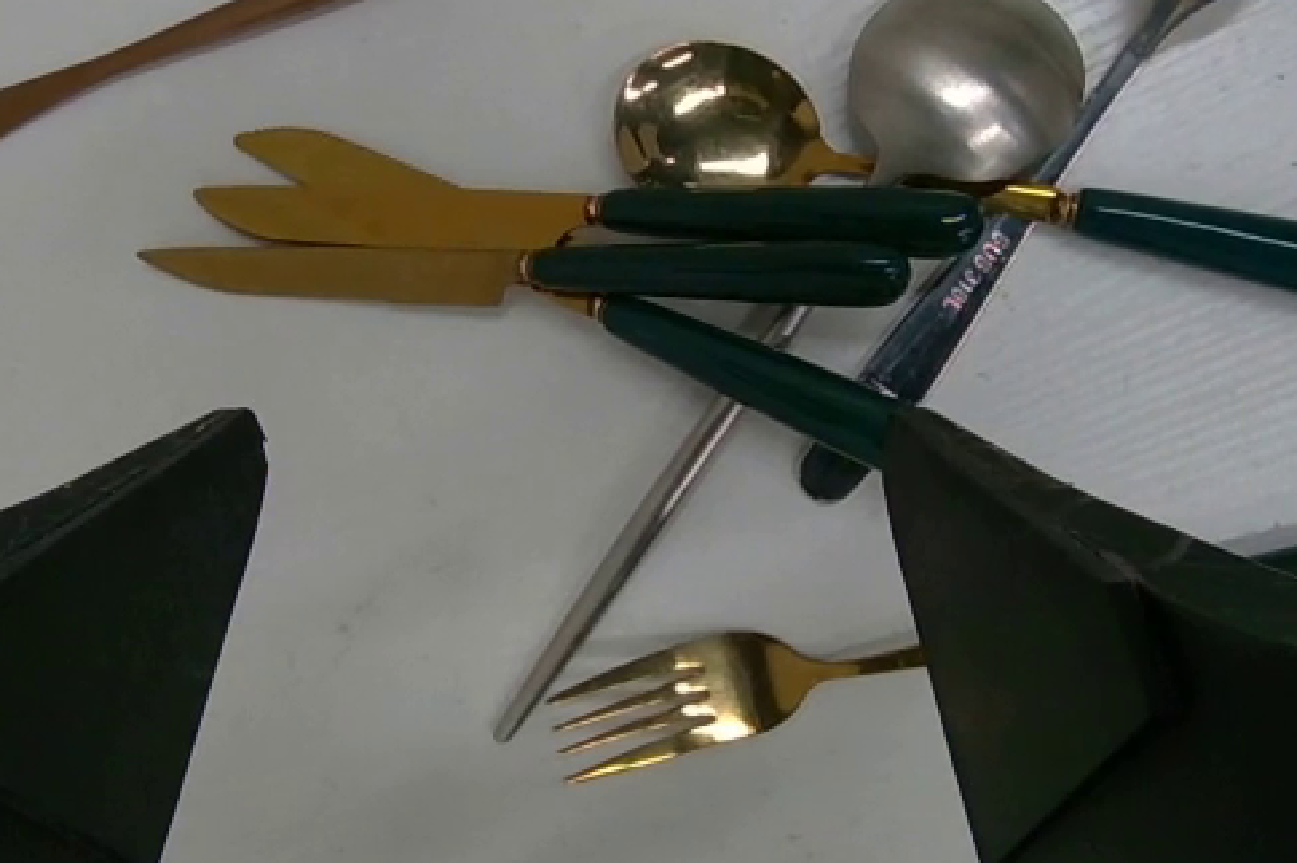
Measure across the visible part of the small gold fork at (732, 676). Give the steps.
Real span ≈ 2.3 cm
Edge pixels: (720, 635), (750, 735)
Apparent span = √((750 - 720)² + (735 - 635)²) = 104 px
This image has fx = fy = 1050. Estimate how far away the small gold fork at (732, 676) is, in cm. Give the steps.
Distance from the camera = focal length × real span / apparent span = 1050 × 2.3 / 104 = 23.2 cm
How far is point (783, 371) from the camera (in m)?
0.219
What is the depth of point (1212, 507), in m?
0.217
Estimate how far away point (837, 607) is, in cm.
23.5
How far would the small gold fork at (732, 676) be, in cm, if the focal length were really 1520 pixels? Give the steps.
Distance from the camera = focal length × real span / apparent span = 1520 × 2.3 / 104 = 33.6 cm
